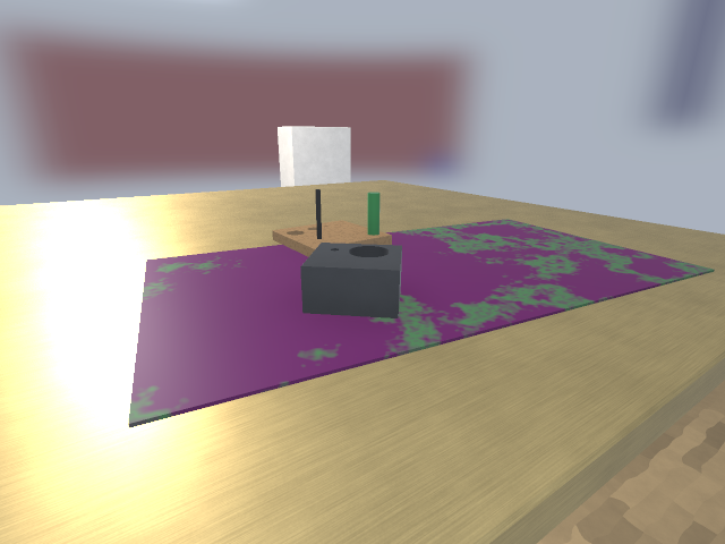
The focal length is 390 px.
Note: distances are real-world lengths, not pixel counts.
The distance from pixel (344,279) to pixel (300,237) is 0.19 m.
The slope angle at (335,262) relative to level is 1 degree.
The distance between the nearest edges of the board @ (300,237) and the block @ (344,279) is 0.06 m.
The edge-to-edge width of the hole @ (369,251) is 0.03 m.
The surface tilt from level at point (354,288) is 90 degrees.
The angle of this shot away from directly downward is 71 degrees.
